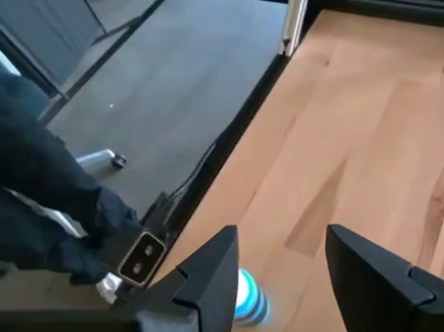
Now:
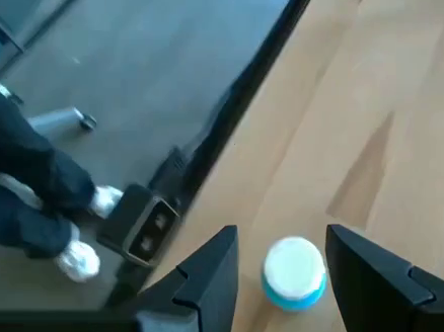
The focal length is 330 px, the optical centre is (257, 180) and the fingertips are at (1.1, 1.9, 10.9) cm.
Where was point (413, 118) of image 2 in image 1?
[363, 163]
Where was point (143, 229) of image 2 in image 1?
[133, 256]
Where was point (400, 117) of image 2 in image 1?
[353, 162]
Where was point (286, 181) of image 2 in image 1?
[254, 217]
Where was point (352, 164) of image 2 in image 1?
[308, 203]
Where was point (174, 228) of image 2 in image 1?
[161, 256]
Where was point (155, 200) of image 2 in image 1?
[143, 234]
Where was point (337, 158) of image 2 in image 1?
[297, 198]
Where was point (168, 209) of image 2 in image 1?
[155, 240]
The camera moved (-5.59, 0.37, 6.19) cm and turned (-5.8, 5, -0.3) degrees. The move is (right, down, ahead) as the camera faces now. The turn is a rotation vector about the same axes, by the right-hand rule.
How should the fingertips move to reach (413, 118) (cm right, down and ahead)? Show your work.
Match in image 1: (363, 163)
Lens distortion: small
Without the rotation = (363, 163) rotated by (5.8, -5, 0.3) degrees = (333, 130)
Disparity in x = 333 − 413 = -80 px
Pixels from centre = 333 − 257 = 76 px
Depth = (focal length × move right − pixels from centre × move ahead) ÷ disparity = (330 × (-5.59) − 76 × 6.19) ÷ (-80) = (-1844.7 − 470.44) ÷ (-80) = -2315.14 ÷ (-80) = 28.9 cm
Right of the camera = (x − centre x) × depth ÷ focal length = (413 − 257) × 28.9 ÷ 330 = 13.7 cm
Down from the camera = (y − centre y) × depth ÷ focal length = (118 − 180) × 28.9 ÷ 330 = -5.4 cm
Offset = (right, down, depth) − fingertips = (13.7, -5.4, 28.9) − (1.1, 1.9, 10.9) = (12.6, -7.3, 18.0) cm
Would the fingertips close on that exact spot? no
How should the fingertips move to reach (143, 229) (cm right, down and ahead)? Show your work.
Match in image 1: (133, 256)
Lens distortion: small
Without the rotation = (133, 256) rotated by (5.8, -5, 0.3) degrees = (101, 223)
Disparity in x = 101 − 143 = -42 px
Pixels from centre = 101 − 257 = -156 px
Depth = (focal length × move right − pixels from centre × move ahead) ÷ disparity = (330 × (-5.59) − (-156) × 6.19) ÷ (-42) = (-1844.7 − (-965.64)) ÷ (-42) = -879.06 ÷ (-42) = 20.9 cm
Right of the camera = (x − centre x) × depth ÷ focal length = (143 − 257) × 20.9 ÷ 330 = -7.2 cm
Down from the camera = (y − centre y) × depth ÷ focal length = (229 − 180) × 20.9 ÷ 330 = 3.1 cm
Offset = (right, down, depth) − fingertips = (-7.2, 3.1, 20.9) − (1.1, 1.9, 10.9) = (-8.3, 1.2, 10.0) cm
Would the fingertips close on that exact spot? no
